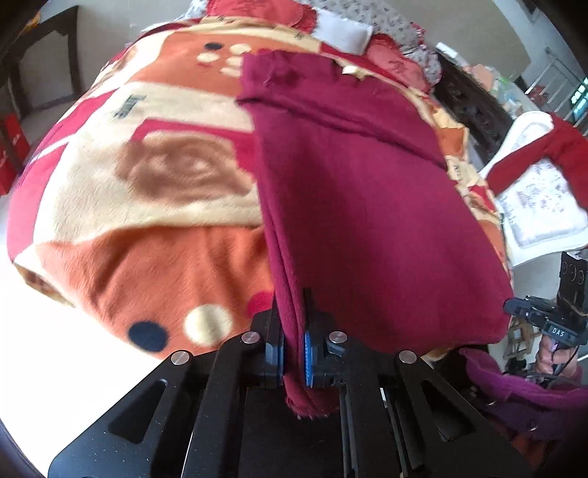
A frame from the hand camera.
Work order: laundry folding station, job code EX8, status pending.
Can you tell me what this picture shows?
A gripper with dark jaws is at a piece of maroon fabric spread over a patterned bedcover, with pillows at the far end and part of another gripper on the right.
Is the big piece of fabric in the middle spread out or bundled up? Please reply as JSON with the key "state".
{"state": "spread out"}
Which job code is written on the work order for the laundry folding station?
The job code is EX8.
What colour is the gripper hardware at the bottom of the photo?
The gripper hardware is black.
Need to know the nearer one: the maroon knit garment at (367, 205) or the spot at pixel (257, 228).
spot at pixel (257, 228)
